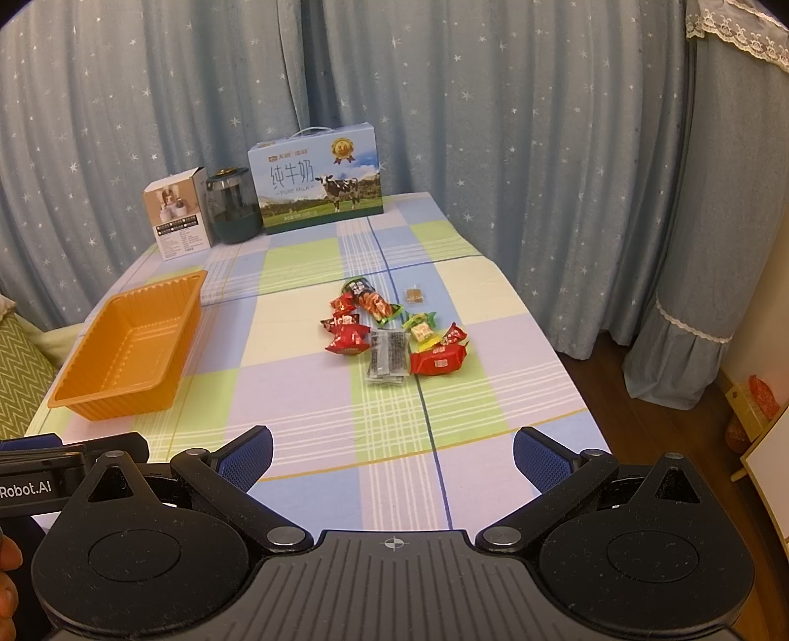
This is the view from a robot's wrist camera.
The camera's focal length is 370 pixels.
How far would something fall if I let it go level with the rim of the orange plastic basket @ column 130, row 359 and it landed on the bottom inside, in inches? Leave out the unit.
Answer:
2.5
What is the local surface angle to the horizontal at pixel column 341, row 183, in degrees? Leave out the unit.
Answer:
88
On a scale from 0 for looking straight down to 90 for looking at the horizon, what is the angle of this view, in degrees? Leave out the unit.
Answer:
53
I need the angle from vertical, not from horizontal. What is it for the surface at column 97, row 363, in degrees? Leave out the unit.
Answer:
13
